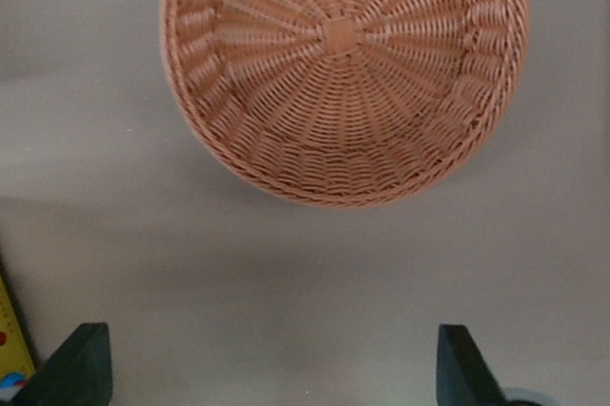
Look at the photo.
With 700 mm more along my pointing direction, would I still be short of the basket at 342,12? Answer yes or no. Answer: No.
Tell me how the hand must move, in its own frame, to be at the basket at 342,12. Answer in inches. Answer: In the end effector's own frame, reaching the basket at 342,12 takes a move of 1.3 in right, 4.8 in up and 13.4 in forward.
